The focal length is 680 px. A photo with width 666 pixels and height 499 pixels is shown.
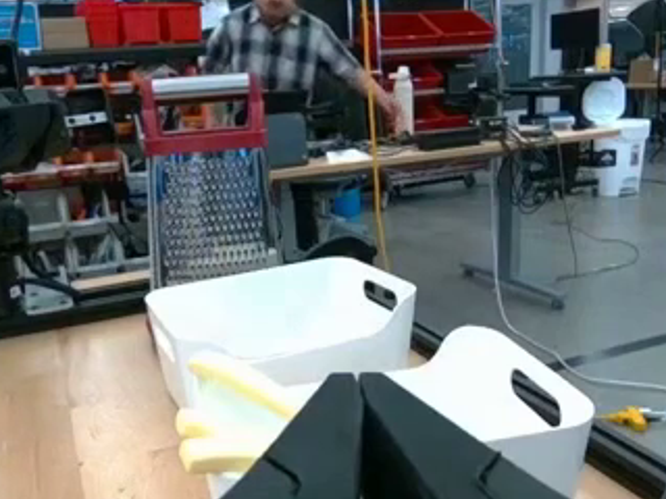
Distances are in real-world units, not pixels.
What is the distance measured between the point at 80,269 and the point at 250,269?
1.757 m

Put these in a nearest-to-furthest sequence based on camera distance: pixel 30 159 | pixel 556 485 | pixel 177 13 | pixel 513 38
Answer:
1. pixel 556 485
2. pixel 30 159
3. pixel 177 13
4. pixel 513 38

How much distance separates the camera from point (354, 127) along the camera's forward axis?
3.031 m

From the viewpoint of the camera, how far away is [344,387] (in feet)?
0.323

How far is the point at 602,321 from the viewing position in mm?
2844

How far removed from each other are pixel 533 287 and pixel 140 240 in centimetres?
178.3

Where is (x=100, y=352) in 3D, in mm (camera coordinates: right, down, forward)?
(-229, 101, 646)

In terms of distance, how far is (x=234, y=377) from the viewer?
0.390 meters

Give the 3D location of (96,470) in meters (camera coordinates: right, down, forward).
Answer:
(-0.163, 0.152, 0.445)

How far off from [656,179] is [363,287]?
534.8cm

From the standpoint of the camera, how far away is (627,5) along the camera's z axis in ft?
18.122

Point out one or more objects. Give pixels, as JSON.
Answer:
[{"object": "person", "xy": [284, 34]}]

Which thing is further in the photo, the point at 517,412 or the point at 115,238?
the point at 115,238

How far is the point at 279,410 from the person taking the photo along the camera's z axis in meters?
0.383

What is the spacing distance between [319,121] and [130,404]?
2.458 metres

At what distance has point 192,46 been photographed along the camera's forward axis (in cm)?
227.5

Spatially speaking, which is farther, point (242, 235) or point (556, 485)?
point (242, 235)

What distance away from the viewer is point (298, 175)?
231.9 cm
